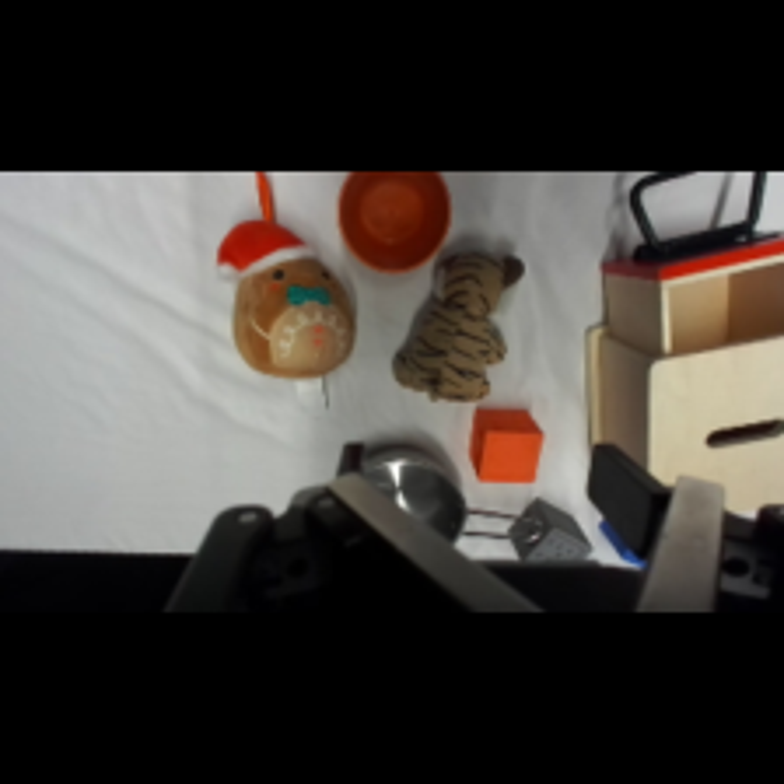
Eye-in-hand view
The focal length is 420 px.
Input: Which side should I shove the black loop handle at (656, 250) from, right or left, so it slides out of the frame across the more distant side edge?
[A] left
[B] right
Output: B
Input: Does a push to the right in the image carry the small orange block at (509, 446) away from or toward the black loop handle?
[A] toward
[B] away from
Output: A
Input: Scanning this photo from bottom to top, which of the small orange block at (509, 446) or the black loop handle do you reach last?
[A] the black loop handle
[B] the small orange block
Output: A
